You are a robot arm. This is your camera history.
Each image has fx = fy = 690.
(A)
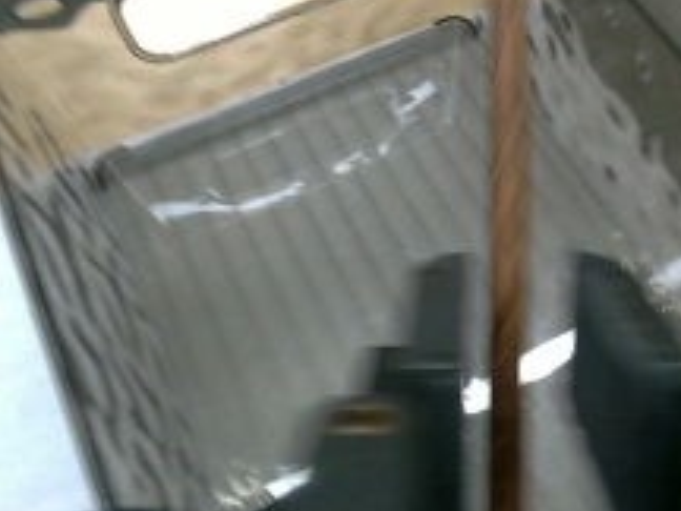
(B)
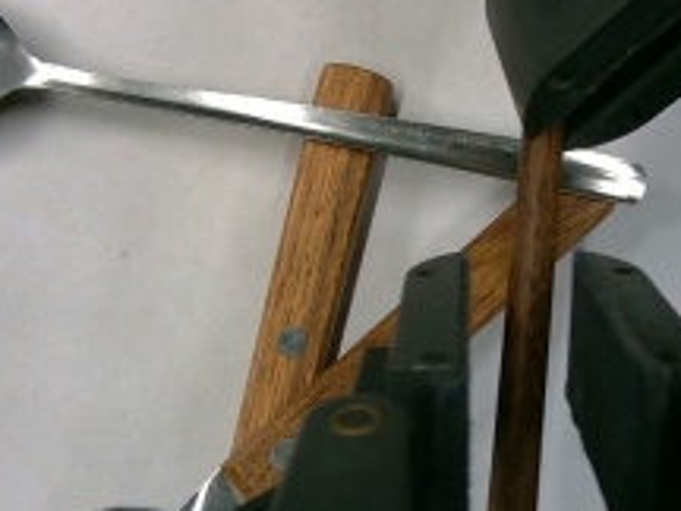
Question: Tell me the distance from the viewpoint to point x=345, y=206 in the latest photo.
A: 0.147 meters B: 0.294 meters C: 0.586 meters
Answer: A

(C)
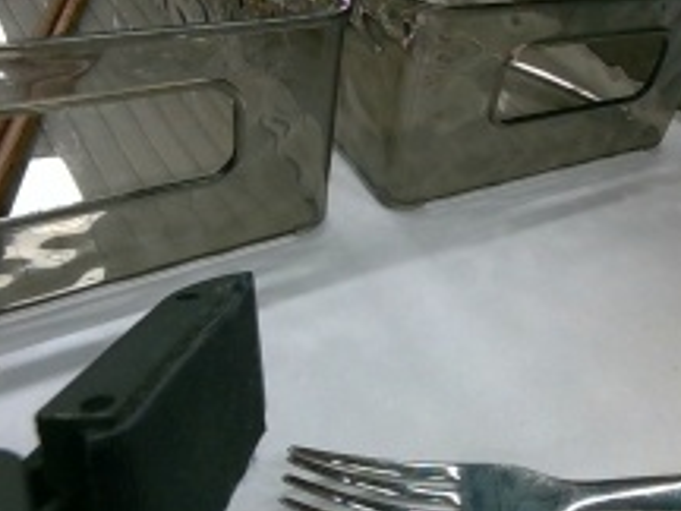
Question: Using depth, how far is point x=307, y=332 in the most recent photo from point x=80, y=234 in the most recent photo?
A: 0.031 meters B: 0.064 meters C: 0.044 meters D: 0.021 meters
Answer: B

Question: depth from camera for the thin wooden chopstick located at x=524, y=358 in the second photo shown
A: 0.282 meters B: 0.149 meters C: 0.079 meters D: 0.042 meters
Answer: C

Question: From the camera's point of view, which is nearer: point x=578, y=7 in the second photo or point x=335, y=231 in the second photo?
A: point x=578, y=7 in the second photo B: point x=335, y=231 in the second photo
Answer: A

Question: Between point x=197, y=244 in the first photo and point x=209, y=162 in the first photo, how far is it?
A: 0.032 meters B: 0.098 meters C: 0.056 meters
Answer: A

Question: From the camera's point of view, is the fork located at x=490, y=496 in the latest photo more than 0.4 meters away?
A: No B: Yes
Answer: A

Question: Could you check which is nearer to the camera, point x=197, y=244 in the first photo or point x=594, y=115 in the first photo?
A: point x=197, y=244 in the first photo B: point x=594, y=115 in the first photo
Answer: B

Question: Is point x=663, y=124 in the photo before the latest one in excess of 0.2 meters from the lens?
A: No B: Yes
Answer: A

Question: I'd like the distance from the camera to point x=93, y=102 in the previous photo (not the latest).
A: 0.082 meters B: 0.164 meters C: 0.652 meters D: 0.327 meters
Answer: B

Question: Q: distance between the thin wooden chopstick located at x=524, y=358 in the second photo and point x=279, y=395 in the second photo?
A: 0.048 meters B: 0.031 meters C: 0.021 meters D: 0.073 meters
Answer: D

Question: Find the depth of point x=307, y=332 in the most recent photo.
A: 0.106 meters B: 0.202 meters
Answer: B

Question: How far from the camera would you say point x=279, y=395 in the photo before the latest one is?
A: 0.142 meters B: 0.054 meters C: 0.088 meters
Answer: A

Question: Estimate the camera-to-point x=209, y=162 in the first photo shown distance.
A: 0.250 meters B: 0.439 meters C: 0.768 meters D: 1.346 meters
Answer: A

